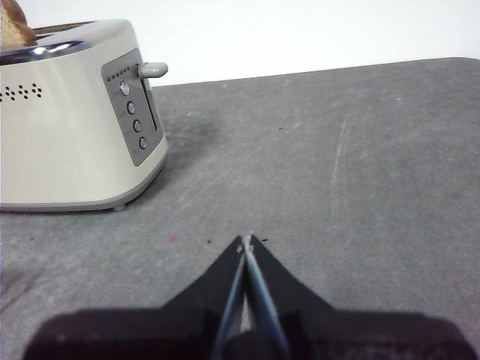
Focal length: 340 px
Which direction and how far sideways to align the fingertips with the cream boxy toaster (inches)?
left by 6.2 in
I'm aiming for the bread: left or right from here?
left
Compute the distance along the gripper's forward axis from the finger tips to the button seen at (124, 86). Use inches.
10.0 in
Left or right: where is the button seen at (124, 86) relative to the jaws?
left
Is the bread still farther away than 20 in along the line the tool tip is pointing? Write 1 for yes and 0 for no.
0
